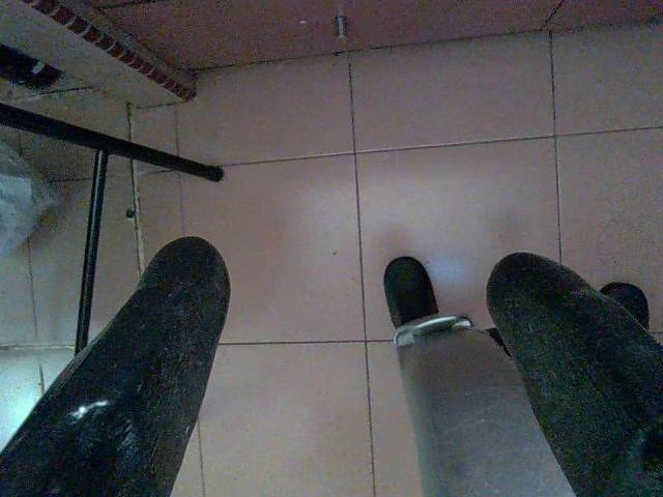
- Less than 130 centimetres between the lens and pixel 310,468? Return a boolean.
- true
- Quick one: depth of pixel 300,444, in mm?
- 678 millimetres
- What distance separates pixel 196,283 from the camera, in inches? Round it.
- 3 inches
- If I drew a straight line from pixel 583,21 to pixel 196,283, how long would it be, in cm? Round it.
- 69 centimetres
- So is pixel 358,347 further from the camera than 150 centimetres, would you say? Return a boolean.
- false
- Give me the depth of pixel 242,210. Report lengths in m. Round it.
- 0.67 metres
